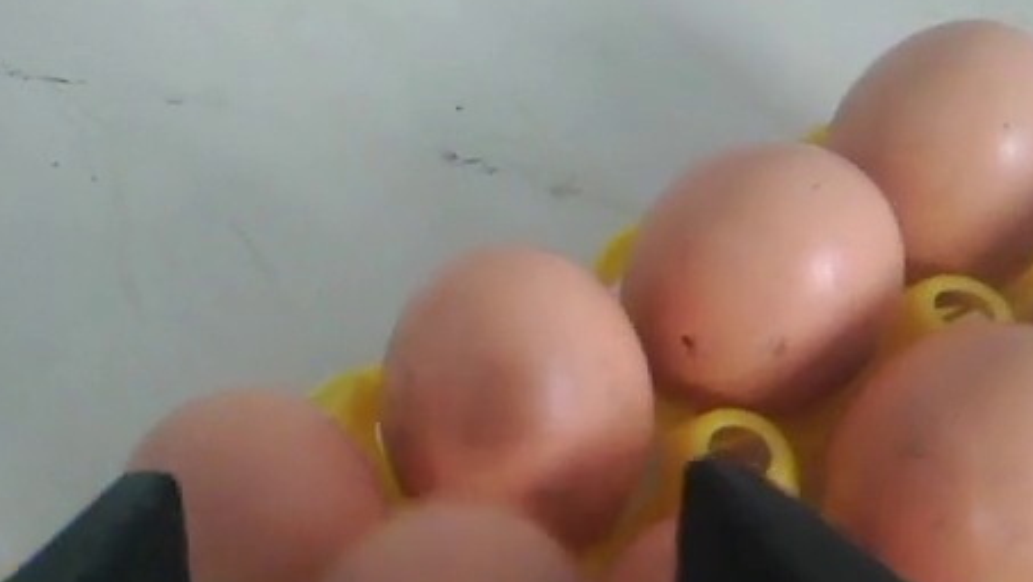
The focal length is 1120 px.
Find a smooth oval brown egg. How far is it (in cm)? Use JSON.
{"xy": [518, 386], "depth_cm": 15.4}
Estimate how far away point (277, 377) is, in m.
0.241
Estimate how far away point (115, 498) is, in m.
0.107
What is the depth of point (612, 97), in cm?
28.6
